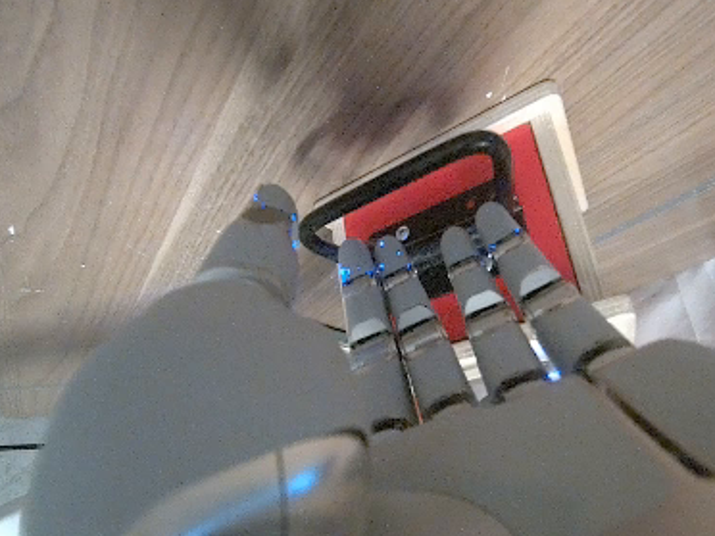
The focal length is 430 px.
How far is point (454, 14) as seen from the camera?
16.6cm

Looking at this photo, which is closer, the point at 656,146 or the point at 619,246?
the point at 656,146

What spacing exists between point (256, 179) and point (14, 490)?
0.731m

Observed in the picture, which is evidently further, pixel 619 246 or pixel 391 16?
pixel 619 246

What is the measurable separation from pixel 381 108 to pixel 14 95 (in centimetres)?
14.1

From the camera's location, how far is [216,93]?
18.5 cm

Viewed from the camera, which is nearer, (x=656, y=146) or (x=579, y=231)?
(x=579, y=231)

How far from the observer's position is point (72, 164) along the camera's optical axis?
0.693 ft

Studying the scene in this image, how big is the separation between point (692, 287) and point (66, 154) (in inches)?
27.43

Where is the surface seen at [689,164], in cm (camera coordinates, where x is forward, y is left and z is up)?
(29.8, -24.3, 6.9)

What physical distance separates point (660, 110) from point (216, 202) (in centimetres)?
25.8

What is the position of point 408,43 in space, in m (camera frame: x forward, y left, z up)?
(0.175, -0.021, 0.081)

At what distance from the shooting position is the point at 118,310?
373 millimetres

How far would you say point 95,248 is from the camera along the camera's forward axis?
0.921 ft

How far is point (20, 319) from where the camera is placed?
36.2 centimetres

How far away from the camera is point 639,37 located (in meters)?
0.188

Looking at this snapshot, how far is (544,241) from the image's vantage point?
19.9cm
